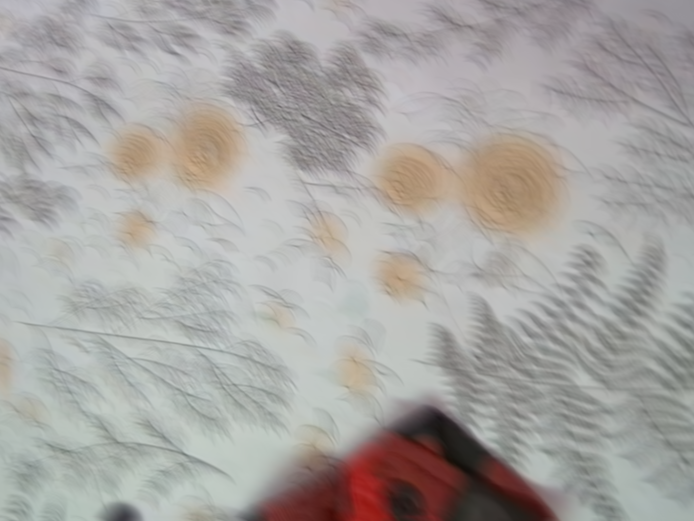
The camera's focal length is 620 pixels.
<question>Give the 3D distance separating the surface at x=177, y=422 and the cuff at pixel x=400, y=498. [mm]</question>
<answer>110 mm</answer>
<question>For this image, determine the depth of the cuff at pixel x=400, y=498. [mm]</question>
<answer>242 mm</answer>
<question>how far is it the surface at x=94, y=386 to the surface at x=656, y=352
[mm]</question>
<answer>248 mm</answer>
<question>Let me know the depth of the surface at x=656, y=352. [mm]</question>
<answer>235 mm</answer>
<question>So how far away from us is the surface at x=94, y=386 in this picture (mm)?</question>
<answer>305 mm</answer>
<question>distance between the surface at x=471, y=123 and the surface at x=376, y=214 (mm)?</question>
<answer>55 mm</answer>
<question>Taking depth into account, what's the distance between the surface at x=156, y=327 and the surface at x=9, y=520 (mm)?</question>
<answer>120 mm</answer>
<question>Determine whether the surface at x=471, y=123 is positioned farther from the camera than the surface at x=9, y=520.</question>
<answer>nope</answer>
